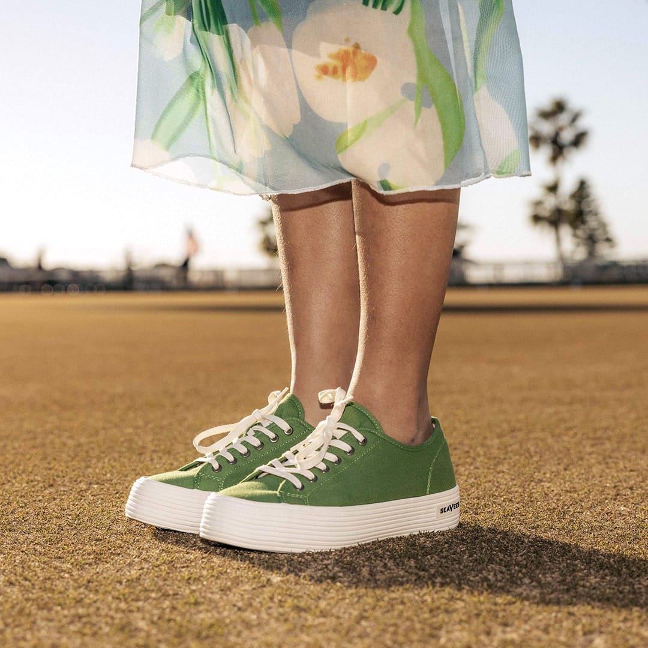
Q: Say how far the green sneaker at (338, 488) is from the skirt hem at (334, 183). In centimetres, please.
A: 30.8 cm
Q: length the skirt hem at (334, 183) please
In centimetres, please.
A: 39.3 cm
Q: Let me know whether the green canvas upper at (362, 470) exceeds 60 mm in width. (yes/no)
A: Yes
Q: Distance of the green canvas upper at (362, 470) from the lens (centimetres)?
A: 121.6 cm
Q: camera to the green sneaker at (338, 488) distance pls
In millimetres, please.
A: 1200 mm
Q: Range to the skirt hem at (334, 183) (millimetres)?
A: 1255 mm
